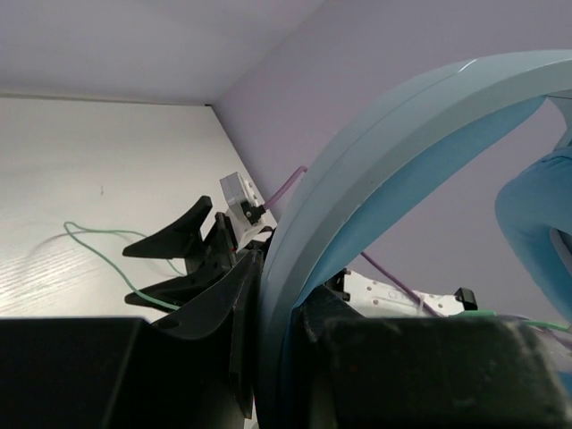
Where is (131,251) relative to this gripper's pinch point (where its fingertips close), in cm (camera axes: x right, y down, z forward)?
(-18.3, 2.2, 27.0)

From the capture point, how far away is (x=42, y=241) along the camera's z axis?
1.661 ft

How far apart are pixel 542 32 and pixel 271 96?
0.596m

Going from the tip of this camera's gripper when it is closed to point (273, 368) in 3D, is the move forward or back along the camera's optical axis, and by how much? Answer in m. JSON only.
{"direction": "back", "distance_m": 0.061}

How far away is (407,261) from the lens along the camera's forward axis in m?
0.849

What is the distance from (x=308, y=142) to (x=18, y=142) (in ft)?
2.018

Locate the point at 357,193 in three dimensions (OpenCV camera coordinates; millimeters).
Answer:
(16, -6, 79)

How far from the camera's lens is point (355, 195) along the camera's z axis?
0.079 meters

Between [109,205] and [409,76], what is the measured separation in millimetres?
673

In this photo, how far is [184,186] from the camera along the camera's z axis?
0.782 meters

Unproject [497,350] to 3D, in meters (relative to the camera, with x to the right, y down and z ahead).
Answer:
(0.019, 0.012, 0.031)

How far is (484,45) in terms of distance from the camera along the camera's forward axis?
690 millimetres

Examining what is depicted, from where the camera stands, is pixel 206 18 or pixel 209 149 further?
pixel 209 149

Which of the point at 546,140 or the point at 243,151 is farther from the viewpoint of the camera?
the point at 243,151

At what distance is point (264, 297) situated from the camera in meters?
0.091

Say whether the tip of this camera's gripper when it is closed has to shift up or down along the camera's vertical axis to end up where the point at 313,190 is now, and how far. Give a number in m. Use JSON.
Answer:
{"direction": "up", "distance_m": 0.024}

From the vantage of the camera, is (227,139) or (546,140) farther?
(227,139)

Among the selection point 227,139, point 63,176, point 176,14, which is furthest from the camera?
point 227,139

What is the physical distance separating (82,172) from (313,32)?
1.993 ft

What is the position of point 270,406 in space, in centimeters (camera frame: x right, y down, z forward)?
(-0.5, 5.0, 9.3)

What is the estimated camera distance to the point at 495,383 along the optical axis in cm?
2.9

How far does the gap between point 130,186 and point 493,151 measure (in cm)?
72.7

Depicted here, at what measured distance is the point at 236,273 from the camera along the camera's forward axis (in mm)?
112

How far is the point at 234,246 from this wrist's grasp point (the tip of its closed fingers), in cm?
25.7

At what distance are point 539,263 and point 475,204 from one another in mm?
667

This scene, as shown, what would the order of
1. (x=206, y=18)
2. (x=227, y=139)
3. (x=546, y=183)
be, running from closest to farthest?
(x=546, y=183) → (x=206, y=18) → (x=227, y=139)

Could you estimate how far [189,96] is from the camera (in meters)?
0.911
